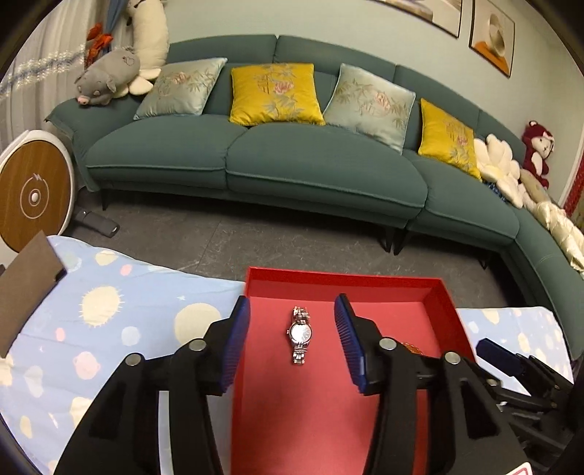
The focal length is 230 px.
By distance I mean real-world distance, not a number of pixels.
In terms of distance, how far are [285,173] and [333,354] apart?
22.21 inches

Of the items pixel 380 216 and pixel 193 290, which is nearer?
pixel 193 290

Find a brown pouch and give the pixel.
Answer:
[26,288]

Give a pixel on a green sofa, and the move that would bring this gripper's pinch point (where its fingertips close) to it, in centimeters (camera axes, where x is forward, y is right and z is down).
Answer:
(292, 154), offset (54.1, -0.3, -32.2)

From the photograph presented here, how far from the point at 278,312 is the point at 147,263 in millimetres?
185

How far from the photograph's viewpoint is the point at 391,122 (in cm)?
87.2

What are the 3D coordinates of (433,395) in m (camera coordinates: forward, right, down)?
(0.061, 0.055, 0.059)

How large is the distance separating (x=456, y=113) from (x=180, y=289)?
163.7 cm

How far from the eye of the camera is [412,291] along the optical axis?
0.255m

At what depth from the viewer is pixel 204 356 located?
73mm

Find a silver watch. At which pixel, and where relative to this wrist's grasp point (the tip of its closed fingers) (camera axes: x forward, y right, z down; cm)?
[300,334], offset (7.9, 0.8, 5.2)

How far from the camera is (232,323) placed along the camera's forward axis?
0.309 feet

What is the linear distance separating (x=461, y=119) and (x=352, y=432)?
1646mm

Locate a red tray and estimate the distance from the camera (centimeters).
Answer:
(339, 279), 23.2 centimeters

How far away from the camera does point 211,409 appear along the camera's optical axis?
14.9cm

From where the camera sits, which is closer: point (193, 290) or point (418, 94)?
point (193, 290)

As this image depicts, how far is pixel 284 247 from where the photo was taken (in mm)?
889

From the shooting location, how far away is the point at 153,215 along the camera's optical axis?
2.991ft

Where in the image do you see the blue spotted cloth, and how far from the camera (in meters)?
(127, 314), 0.195 meters

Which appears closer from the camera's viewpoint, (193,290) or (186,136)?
(193,290)

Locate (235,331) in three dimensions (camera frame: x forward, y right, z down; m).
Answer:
(0.093, -0.025, 0.038)

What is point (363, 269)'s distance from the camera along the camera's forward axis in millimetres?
863
